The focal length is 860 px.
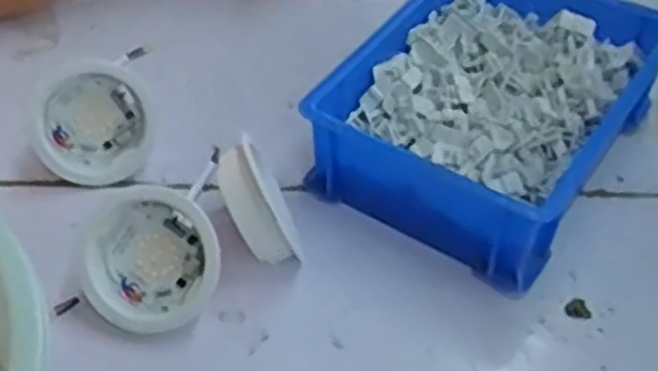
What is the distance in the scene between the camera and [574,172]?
0.423m

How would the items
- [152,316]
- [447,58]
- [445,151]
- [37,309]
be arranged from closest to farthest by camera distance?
[37,309] < [152,316] < [445,151] < [447,58]

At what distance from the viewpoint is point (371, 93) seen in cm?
49.7

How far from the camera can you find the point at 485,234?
0.441 m

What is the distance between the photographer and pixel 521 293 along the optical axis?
1.493ft

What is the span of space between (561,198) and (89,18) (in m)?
0.376

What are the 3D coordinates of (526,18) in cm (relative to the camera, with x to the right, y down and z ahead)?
(12.5, -10.6, 55.5)

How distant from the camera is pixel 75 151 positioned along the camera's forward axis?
0.511 m

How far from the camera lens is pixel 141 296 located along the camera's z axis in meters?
0.442

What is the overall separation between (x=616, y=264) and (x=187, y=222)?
0.230 metres

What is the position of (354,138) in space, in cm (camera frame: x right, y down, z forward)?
(1.3, -2.5, 45.9)

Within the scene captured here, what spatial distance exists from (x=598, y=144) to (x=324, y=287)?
158mm

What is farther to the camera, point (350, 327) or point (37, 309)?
point (350, 327)

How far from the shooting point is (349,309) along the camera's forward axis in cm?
44.9

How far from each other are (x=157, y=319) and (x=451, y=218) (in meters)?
0.160

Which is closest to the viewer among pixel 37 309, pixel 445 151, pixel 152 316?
pixel 37 309

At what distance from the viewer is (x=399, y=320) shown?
447 mm

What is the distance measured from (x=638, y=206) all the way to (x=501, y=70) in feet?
0.364

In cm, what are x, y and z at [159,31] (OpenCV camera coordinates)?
(-12.3, -11.1, 61.3)

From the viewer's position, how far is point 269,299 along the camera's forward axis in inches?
17.71

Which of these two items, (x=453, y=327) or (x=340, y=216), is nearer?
(x=453, y=327)

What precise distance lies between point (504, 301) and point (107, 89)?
0.845 feet

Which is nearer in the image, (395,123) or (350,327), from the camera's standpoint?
(350,327)
